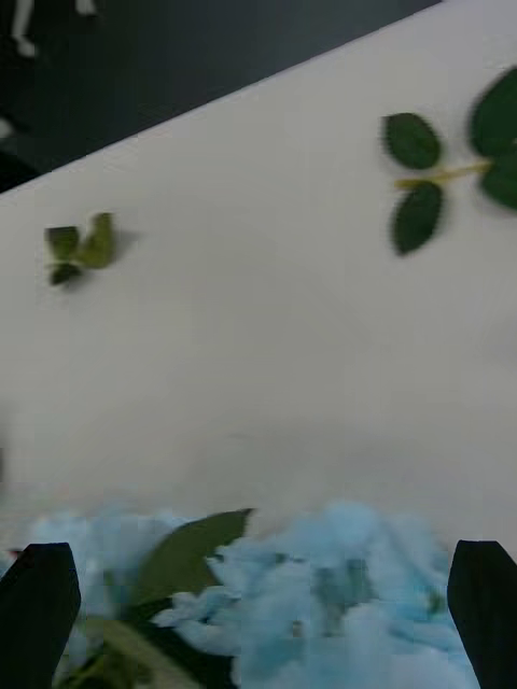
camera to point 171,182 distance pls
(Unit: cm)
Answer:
Approximately 36.8 cm.
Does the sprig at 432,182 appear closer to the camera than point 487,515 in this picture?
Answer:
No.
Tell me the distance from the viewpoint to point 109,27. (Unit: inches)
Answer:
Approximately 67.0 in.
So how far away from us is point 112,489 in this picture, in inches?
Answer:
Approximately 13.7 in.
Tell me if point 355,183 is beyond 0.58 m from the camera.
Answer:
No.
